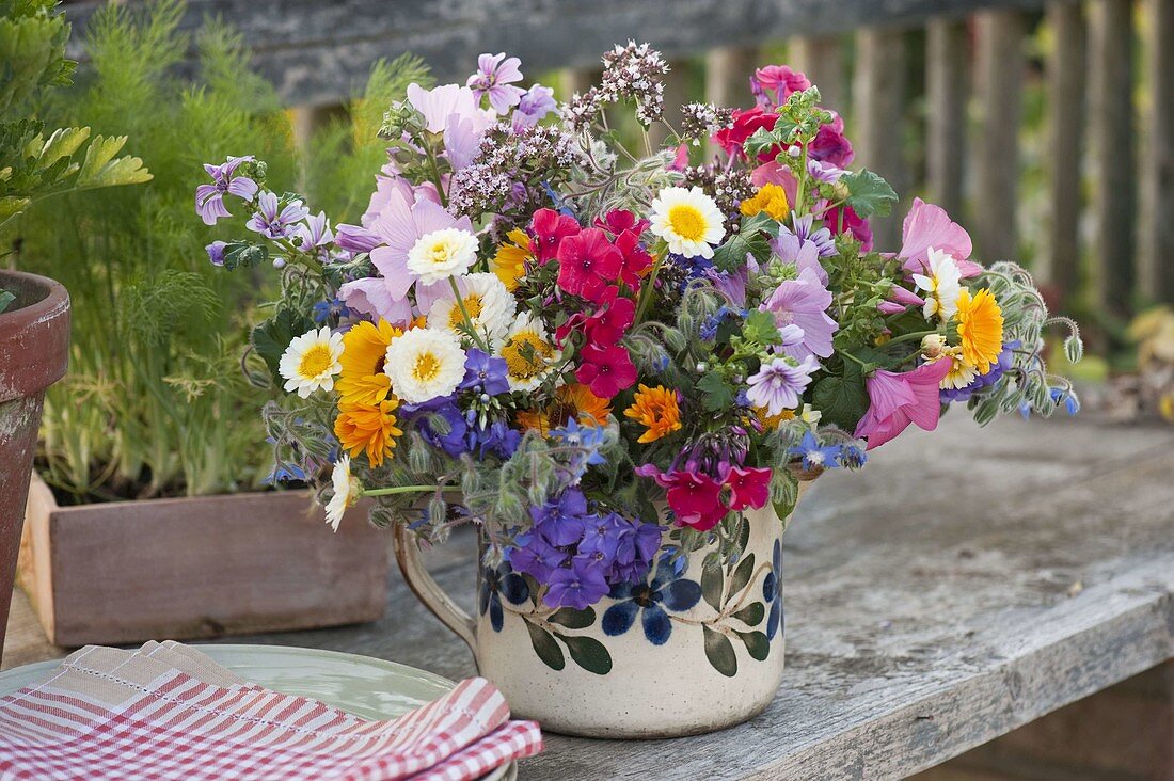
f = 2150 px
How far is the jug handle at 431,587 located from the bouquet of flowers at 612,324?
Answer: 0.24 m
I'd like to know which is nearer the camera: the bouquet of flowers or the wooden planter box.
Answer: the bouquet of flowers
How far back from the lens is the jug handle?
Answer: 1.23 m
Estimate how far from the lens the pink mallow flower at 902,402 is.
Answer: 1.11 m
